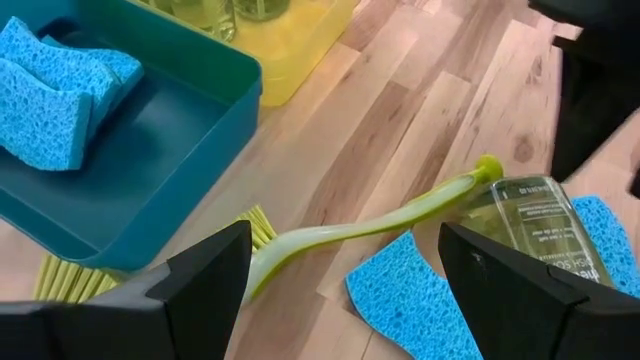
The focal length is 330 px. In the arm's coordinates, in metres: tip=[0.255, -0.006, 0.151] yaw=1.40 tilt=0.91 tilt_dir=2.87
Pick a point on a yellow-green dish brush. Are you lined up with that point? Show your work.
Yellow-green dish brush: pixel (350, 232)
Spot straight below the gripper: (309, 316)
Offset right in the picture ≈ 0.029 m
Offset up in the picture ≈ 0.058 m
Picture right, in the arm's axes = (cos(yaw), sin(yaw)) = (cos(1.40), sin(1.40)) = (0.170, 0.985)
Picture up, in the arm's axes = (-sin(yaw), cos(yaw)) = (-0.985, 0.170)
Move = offset right × picture right + offset up × picture up = 0.029 × (0.170, 0.985) + 0.058 × (-0.985, 0.170) = (-0.052, 0.038) m
New position = tip + move = (0.255, -0.006) + (-0.052, 0.038) = (0.203, 0.032) m
Distance to move = √((-0.052)² + 0.038²) = 0.064 m
Lined up (within 0.02 m)? 0.064 ≥ 0.02, so no
